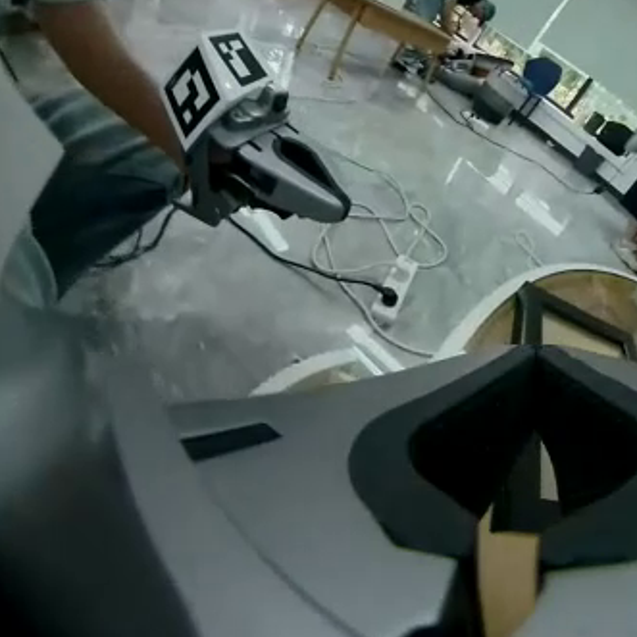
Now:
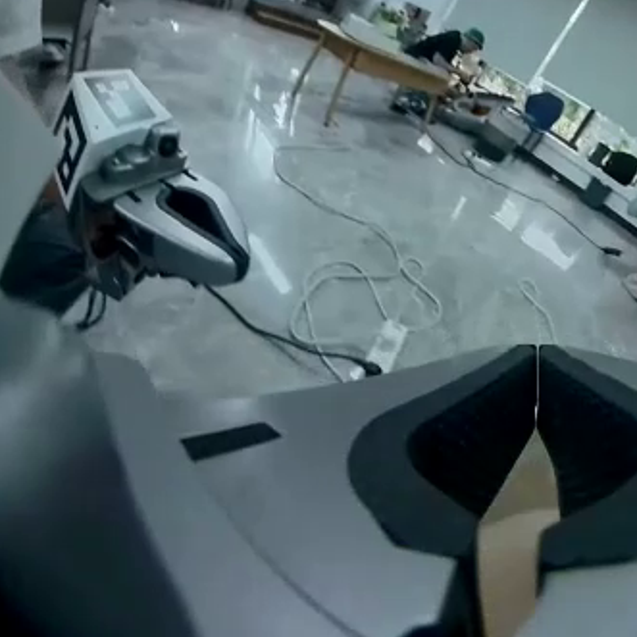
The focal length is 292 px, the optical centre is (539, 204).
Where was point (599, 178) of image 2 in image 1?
[593, 146]
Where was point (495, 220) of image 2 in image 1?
[491, 181]
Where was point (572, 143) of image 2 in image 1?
[568, 111]
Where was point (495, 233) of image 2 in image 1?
[492, 191]
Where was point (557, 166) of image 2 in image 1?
[552, 132]
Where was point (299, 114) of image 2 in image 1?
[301, 67]
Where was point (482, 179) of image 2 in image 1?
[480, 140]
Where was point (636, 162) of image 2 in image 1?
[629, 133]
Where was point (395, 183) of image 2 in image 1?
[399, 137]
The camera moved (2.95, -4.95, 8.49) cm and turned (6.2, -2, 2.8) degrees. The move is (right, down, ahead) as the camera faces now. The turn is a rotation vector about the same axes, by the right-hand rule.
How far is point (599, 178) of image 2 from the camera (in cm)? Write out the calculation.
Match in image 1: (593, 146)
Lens distortion: small
Without the rotation = (593, 146) rotated by (-6.2, 2, -2.8) degrees = (601, 175)
Disparity in y = 175 − 178 = -3 px, too small to triangulate
Estimated depth ≈ 331.6 cm
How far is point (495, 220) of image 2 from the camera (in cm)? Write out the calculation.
Match in image 1: (491, 181)
Lens distortion: small
Without the rotation = (491, 181) rotated by (-6.2, 2, -2.8) degrees = (501, 215)
Disparity in x = 501 − 495 = 6 px, too small to triangulate
Estimated depth ≈ 153.5 cm
